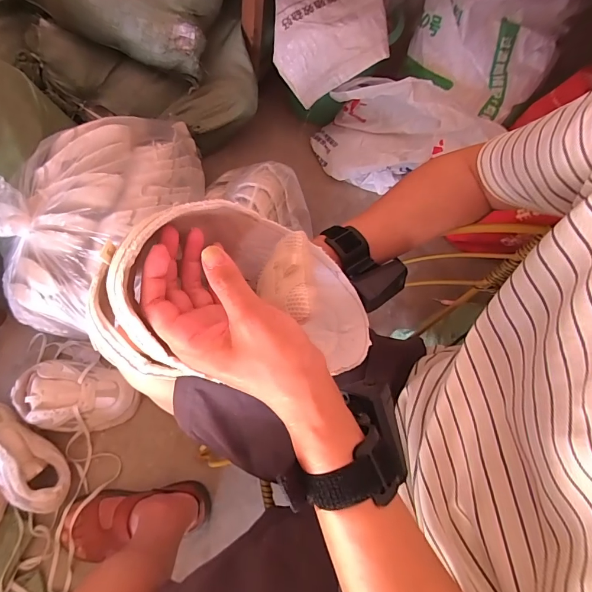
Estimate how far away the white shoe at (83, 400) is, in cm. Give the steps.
Opposite edges: (10, 390), (139, 402)
Real size parallel to the image plane ≈ 27.5 cm
Size in pixels = √((139 - 10)² + (402 - 390)²) = 130 px
Focal length ≈ 360 px
Depth = focal length × real size / size in pixels = 360 × 27.5 / 130 = 76.2 cm
